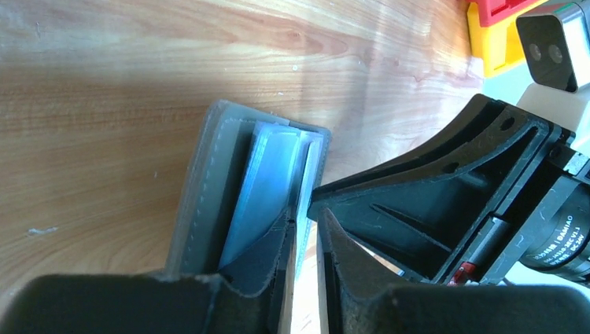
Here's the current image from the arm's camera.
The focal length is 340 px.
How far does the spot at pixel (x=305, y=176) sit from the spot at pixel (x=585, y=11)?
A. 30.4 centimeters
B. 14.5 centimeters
B
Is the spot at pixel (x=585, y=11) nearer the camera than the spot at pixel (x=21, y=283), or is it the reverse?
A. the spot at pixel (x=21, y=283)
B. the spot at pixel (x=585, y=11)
A
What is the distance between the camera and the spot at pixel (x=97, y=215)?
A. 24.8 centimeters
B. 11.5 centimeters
B
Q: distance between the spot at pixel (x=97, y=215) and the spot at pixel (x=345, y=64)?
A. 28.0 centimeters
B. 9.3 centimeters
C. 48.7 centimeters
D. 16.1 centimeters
D
